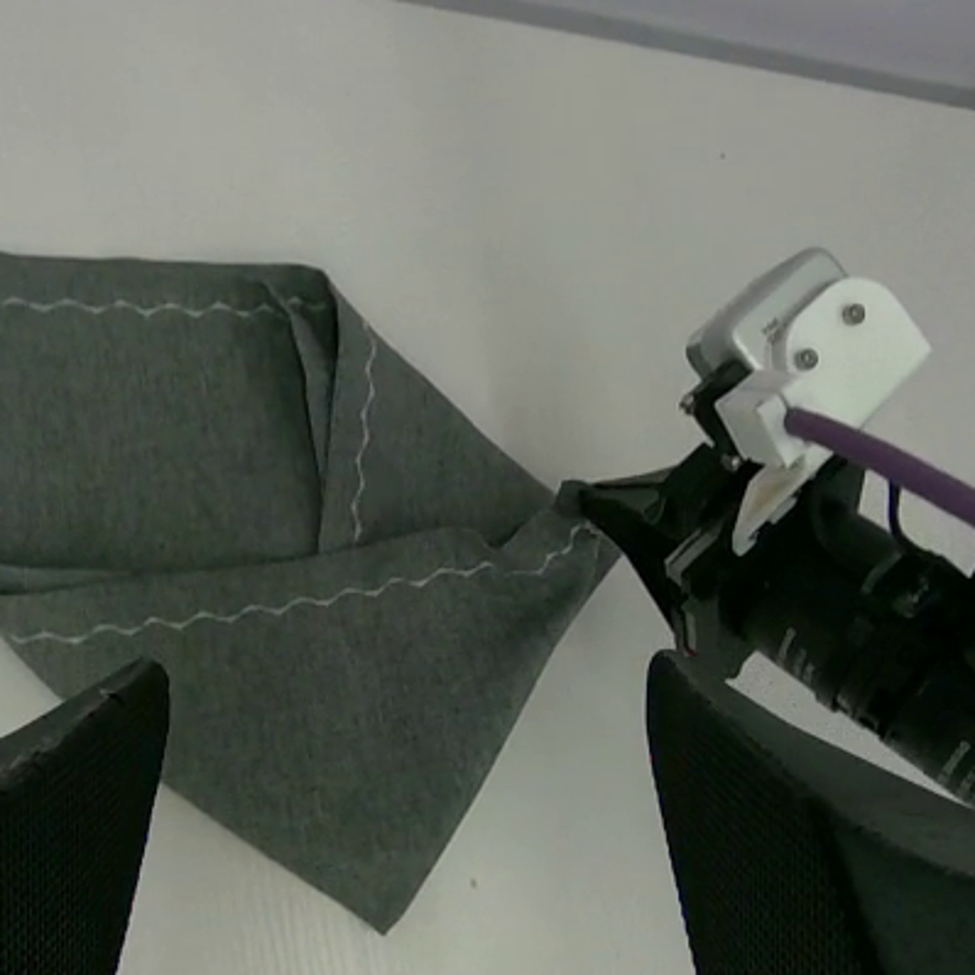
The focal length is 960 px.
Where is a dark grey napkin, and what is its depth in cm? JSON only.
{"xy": [184, 466], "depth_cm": 43.7}
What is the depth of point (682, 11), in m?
0.65
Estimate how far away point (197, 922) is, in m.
0.39
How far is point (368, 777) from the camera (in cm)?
42.3
